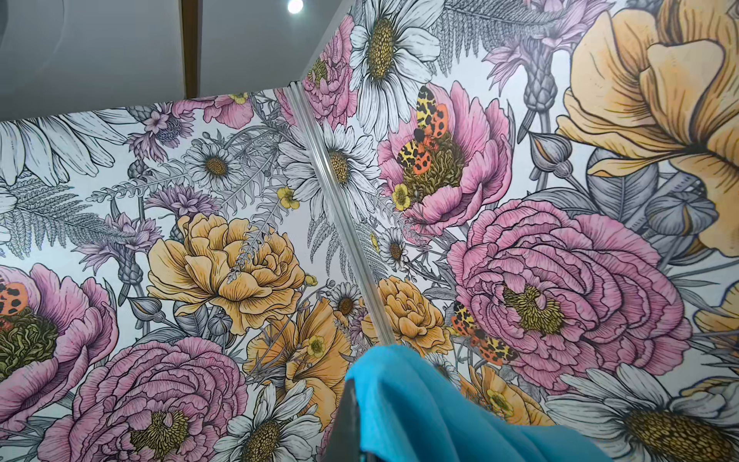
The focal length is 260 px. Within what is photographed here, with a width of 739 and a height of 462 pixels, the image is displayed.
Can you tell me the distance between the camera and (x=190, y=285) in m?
0.605

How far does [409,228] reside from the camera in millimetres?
639

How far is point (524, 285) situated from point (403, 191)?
12.00 inches

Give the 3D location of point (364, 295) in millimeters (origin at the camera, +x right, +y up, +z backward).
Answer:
(6, -160, -862)

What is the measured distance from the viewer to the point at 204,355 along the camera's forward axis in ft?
2.005

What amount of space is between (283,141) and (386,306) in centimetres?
57.2

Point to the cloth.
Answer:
(439, 412)

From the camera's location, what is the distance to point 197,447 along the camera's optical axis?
59.4 centimetres

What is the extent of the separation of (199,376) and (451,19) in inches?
32.66

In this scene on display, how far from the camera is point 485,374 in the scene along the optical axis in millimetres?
614

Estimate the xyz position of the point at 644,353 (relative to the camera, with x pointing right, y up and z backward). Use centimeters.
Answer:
(39.4, -14.1, -36.1)

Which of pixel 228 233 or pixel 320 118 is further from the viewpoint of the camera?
pixel 320 118

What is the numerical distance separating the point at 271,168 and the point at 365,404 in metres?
0.733

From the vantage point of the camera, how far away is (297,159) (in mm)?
765

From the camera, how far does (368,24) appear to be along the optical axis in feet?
1.702

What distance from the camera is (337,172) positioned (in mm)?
785

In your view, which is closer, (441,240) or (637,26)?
(637,26)

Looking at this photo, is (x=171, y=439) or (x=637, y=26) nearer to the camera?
(x=637, y=26)
